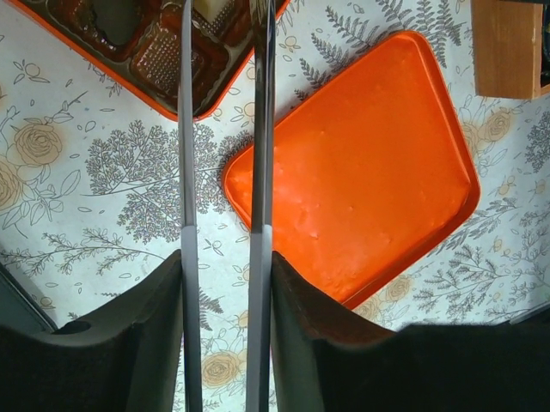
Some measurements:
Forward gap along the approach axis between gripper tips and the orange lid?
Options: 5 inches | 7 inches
5 inches
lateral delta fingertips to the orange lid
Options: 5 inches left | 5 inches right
5 inches right
